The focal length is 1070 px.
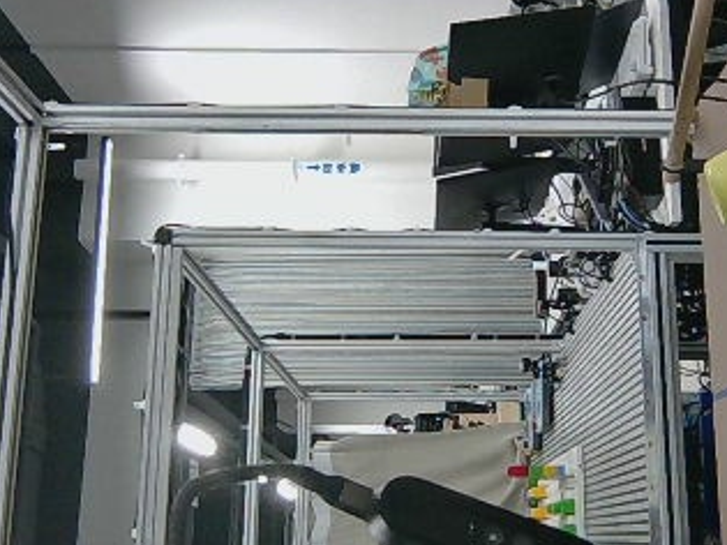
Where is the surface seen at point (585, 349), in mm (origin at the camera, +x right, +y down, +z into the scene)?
(563, 197, 2676)

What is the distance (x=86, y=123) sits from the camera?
4.886 ft

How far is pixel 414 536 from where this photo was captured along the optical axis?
0.387 meters

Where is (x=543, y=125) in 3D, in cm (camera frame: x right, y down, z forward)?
(25.1, -20.5, 147.0)

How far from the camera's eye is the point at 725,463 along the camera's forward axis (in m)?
1.321

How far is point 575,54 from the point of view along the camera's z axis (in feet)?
7.800

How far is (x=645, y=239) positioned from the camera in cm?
205.4

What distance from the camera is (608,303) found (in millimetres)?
2365

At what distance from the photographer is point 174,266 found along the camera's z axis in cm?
217.0

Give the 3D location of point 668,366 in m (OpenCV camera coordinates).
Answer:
(0.587, 0.181, 2.015)

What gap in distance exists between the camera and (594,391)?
2.536 metres

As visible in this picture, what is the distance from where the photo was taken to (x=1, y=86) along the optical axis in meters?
1.345
